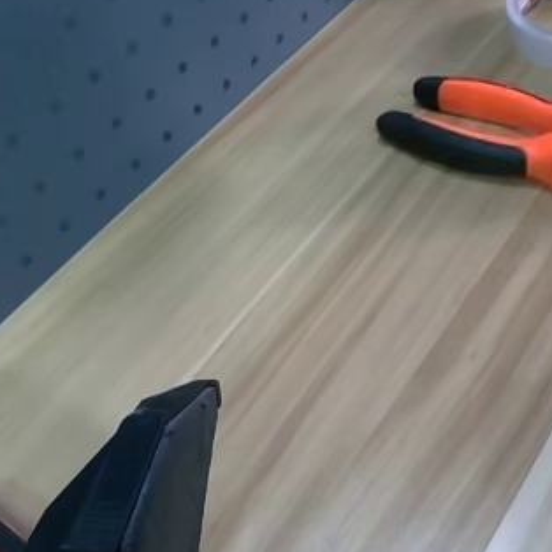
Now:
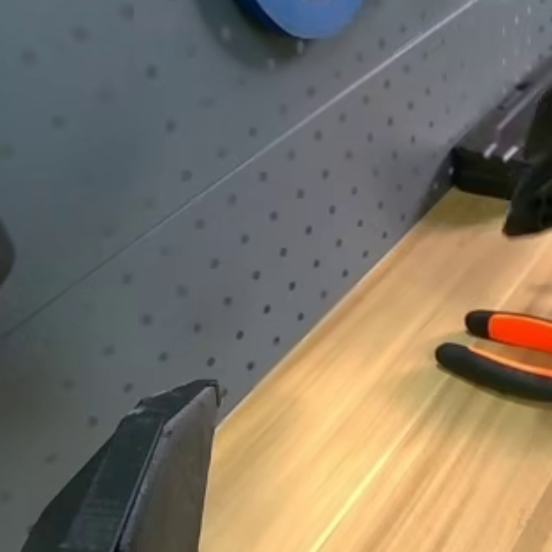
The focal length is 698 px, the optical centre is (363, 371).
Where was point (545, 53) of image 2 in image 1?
out of view
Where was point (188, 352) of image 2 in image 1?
[86, 106]
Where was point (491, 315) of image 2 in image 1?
[442, 81]
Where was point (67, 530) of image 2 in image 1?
on the gripper
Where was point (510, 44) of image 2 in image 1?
out of view
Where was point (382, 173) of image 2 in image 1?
out of view
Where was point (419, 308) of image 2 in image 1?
[363, 79]
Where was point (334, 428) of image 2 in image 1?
[261, 204]
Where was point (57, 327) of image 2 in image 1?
out of view
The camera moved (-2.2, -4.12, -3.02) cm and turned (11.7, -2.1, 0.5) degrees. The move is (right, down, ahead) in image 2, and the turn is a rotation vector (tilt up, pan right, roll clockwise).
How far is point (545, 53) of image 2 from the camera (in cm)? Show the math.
Same point in image 1: out of view, so can't triangulate
Depth ≈ 61.8 cm
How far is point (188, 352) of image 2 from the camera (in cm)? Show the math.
Same point in image 1: (86, 106)
Lens distortion: small
Without the rotation = (86, 106) rotated by (-11.7, 2.1, -0.5) degrees = (127, 264)
Disparity in y = 264 − 352 = -88 px
Pixels from centre = 264 − 371 = -107 px
Depth = (focal length × move down − pixels from centre × move ahead) / disparity = (698 × (-4.12) − (-107) × (-3.02)) / (-88) = (-2875.76 − 323.14) / (-88) = -3198.9 / (-88) = 36.4 cm
